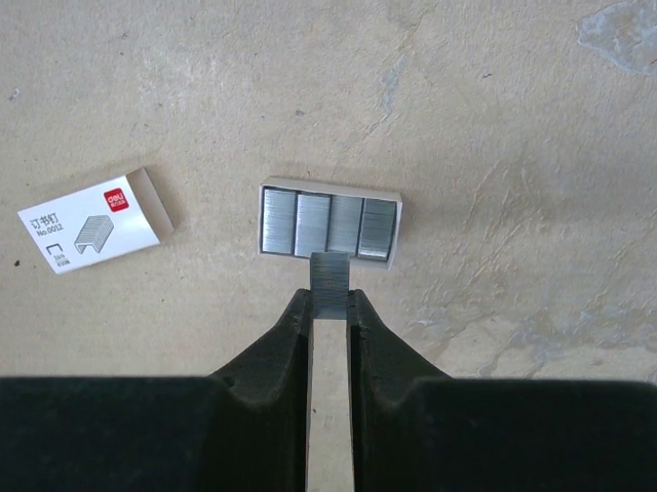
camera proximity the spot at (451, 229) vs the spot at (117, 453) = the spot at (117, 453)
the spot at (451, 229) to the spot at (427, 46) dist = 0.07 m
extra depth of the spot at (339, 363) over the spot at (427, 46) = 0.06 m
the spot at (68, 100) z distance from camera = 0.18 m
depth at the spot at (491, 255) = 0.19 m
